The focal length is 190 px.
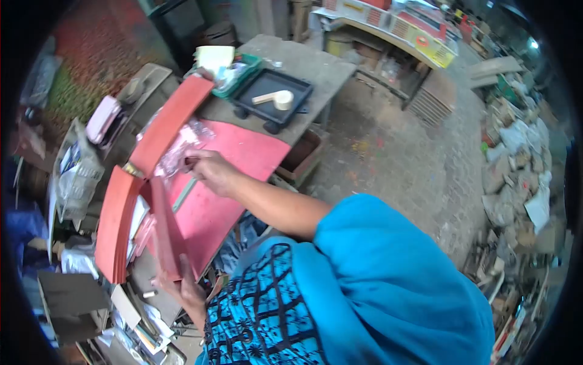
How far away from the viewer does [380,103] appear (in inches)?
55.54

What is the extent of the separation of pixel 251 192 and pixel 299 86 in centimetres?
48.4

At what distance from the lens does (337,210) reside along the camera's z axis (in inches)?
9.56

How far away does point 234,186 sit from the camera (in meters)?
0.288

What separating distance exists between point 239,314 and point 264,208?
161mm

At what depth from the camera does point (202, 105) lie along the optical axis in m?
0.727

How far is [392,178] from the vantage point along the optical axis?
1262 millimetres

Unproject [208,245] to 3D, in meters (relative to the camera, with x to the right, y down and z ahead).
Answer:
(-0.270, 0.187, 0.528)

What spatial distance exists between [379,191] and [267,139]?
987 millimetres

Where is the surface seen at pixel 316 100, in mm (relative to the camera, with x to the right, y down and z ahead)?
(86, -329, 654)

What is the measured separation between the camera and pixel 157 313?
456 mm

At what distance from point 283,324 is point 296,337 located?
0.067 ft

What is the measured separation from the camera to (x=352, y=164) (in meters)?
1.298

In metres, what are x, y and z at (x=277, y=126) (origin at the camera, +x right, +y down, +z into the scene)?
(-0.056, -0.202, 0.602)

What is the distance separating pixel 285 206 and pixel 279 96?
459mm

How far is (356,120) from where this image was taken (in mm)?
1392

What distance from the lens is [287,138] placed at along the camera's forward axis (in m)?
0.609

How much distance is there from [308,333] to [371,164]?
1.347m
